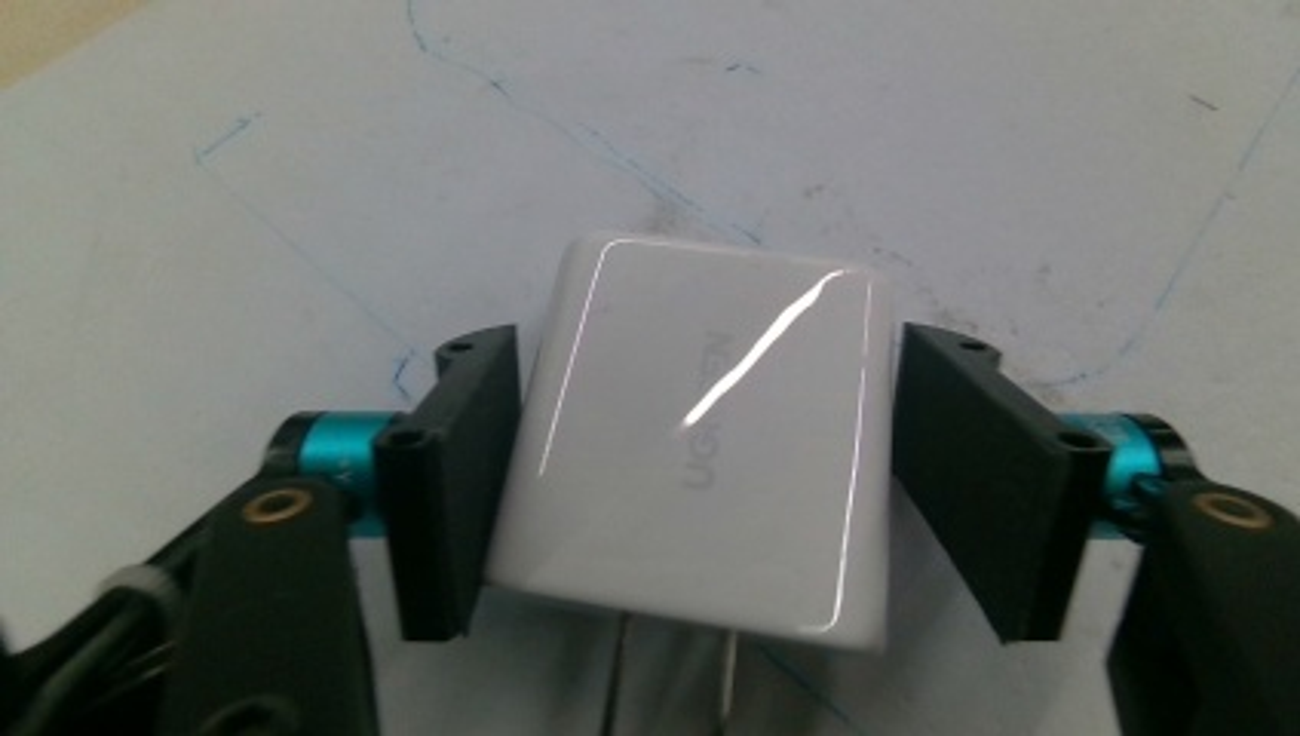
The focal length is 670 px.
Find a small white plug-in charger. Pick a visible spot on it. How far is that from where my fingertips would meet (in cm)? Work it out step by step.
Where the fingertips would meet: pixel (707, 412), depth: about 11.4 cm
Small white plug-in charger: pixel (691, 504), depth: about 7.7 cm
Forward = object depth - fingertip depth = 7.7 - 11.4 = -3.7 cm
Right of the fingertips: about -0.5 cm
Down from the fingertips: about 0.8 cm
Distance = sqrt(forward^2 + right^2 + down^2) = sqrt((-3.7)^2 + (-0.5)^2 + 0.8^2) = 3.8 cm
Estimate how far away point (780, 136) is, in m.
0.134
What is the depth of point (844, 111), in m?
0.137
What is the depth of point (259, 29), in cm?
14.8
